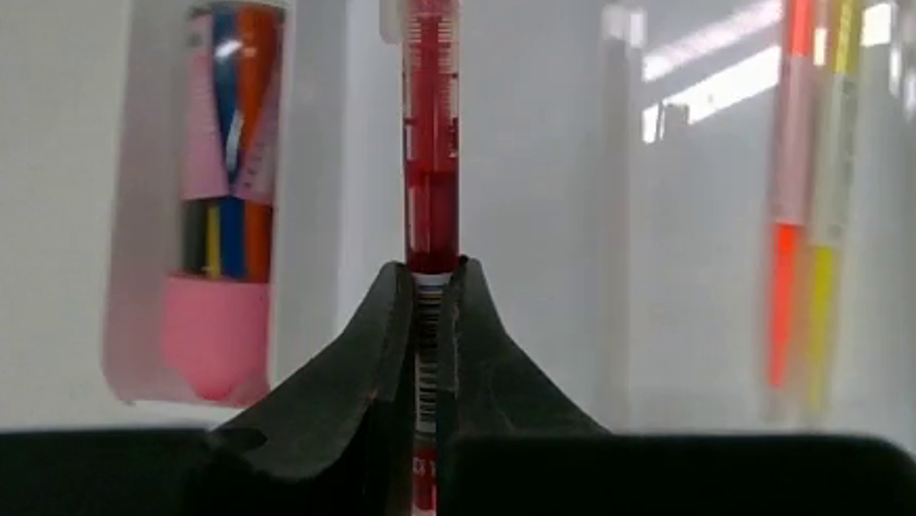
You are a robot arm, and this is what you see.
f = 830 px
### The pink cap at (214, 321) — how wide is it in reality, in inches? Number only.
1.4

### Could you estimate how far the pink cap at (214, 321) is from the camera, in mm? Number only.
263

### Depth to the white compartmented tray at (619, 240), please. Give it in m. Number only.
0.252

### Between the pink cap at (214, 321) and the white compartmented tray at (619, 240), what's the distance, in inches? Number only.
5.1

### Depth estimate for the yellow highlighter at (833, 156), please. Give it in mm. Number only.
231

